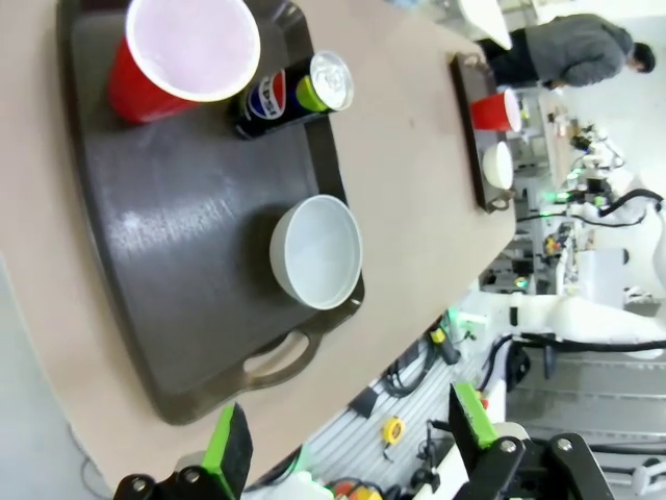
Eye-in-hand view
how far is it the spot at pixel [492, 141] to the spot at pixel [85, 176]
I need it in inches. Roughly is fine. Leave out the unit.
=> 39
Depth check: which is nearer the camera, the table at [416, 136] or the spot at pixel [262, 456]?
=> spot at pixel [262, 456]
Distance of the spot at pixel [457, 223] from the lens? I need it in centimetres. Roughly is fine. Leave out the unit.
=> 75
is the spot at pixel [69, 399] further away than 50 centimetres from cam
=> Nope
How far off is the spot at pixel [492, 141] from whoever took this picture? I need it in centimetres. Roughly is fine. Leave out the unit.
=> 95
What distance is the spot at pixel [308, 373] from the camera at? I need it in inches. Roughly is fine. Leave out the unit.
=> 17
